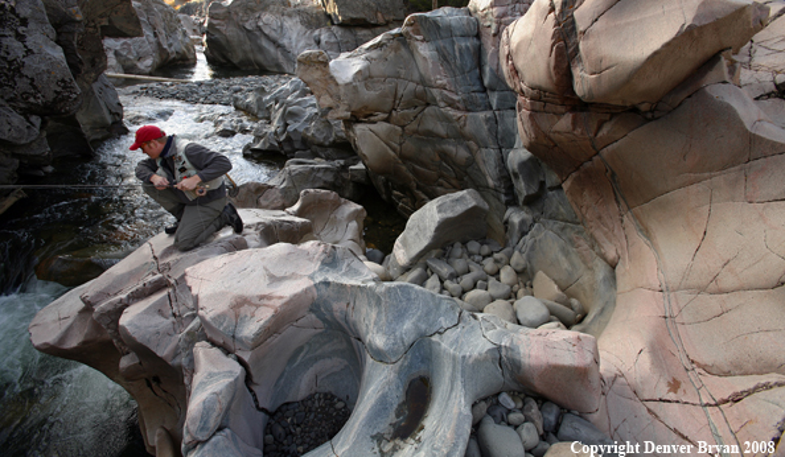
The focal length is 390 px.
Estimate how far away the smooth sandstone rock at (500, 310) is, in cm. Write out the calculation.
Opposite edges: (483, 307), (517, 320)
True span ≈ 32.9 cm
Span in pixels = √((517 - 483)² + (320 - 307)²) = 36 px
Depth = focal length × true span / span in pixels = 390 × 32.9 / 36 = 356.4 cm
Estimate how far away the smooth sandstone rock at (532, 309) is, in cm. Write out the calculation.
Opposite edges: (515, 311), (549, 311)
True span ≈ 30.1 cm
Span in pixels = 549 - 515 = 34 px
Depth = focal length × true span / span in pixels = 390 × 30.1 / 34 = 345.3 cm
